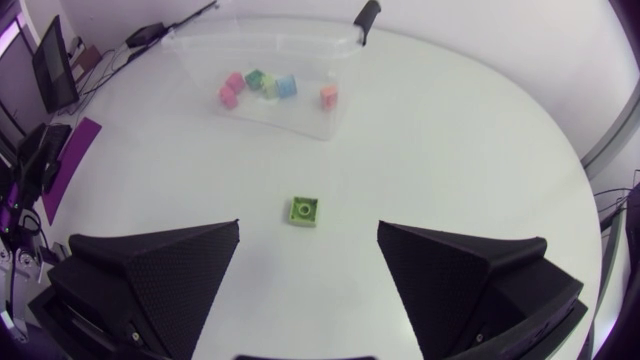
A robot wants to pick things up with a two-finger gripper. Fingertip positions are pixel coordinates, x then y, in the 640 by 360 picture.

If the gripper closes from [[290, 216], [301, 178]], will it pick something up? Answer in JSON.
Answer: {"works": false, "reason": "finger_hits_object"}

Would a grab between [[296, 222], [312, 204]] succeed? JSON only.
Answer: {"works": false, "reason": "too_narrow"}

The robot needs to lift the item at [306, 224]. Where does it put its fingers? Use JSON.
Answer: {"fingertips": [[284, 211], [327, 216]]}

